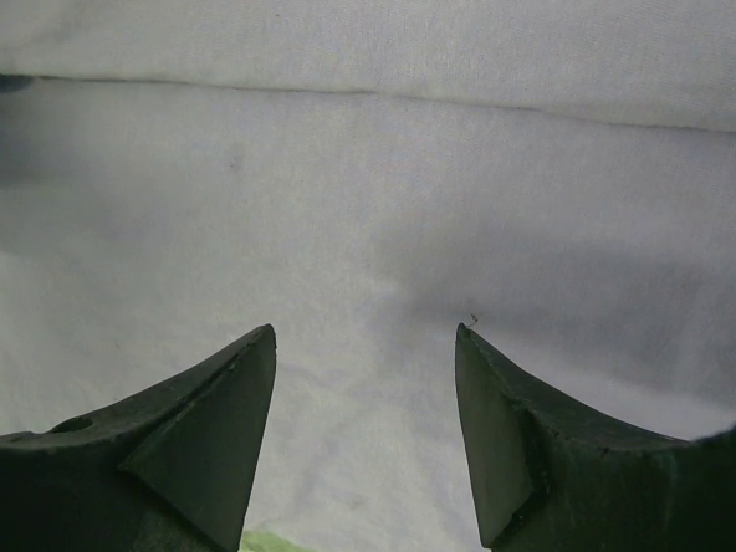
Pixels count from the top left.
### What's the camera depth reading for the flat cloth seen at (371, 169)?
17.0 cm

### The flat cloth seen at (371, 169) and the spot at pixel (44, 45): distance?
15.0 cm

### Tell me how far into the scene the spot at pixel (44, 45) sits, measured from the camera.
20.3 cm

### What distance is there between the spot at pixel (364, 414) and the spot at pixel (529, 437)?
14.3 cm

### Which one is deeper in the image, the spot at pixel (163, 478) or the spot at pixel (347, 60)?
the spot at pixel (347, 60)

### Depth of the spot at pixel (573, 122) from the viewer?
14.0 cm

